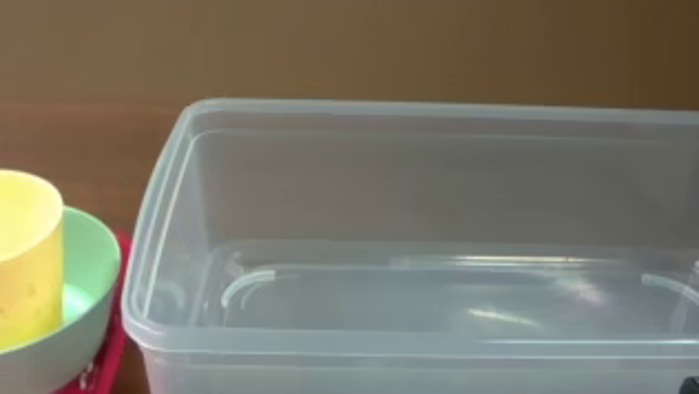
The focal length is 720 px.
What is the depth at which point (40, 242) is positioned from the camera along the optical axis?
0.28 metres

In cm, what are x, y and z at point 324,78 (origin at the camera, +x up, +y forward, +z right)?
(10.2, 61.0, -2.2)

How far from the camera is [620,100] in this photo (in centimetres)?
63.4

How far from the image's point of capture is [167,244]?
0.919 feet

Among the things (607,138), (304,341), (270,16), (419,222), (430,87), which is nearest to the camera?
(304,341)

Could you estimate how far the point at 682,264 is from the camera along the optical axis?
433mm

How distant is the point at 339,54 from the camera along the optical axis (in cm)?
60.0

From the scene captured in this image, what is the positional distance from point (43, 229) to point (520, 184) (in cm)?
25.1

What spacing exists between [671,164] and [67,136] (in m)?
0.42

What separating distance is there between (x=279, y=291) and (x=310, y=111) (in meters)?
0.10

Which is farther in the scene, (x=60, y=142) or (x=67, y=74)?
(x=67, y=74)

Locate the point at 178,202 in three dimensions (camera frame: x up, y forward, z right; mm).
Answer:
(-2, 311, -75)

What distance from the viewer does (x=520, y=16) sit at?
1.934 ft

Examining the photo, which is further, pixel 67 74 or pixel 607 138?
pixel 67 74

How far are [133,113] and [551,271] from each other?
1.174 ft

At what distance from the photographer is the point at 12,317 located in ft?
0.93

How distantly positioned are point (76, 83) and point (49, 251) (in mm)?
356

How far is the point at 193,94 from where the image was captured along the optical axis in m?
0.61

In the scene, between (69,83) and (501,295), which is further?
(69,83)

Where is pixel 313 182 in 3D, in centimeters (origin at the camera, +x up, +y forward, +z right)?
(0.9, 40.0, -2.1)

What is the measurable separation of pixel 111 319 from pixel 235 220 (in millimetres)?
88

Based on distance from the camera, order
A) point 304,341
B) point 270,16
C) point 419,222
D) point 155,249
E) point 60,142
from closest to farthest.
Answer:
1. point 304,341
2. point 155,249
3. point 419,222
4. point 60,142
5. point 270,16

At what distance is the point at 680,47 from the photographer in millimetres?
609
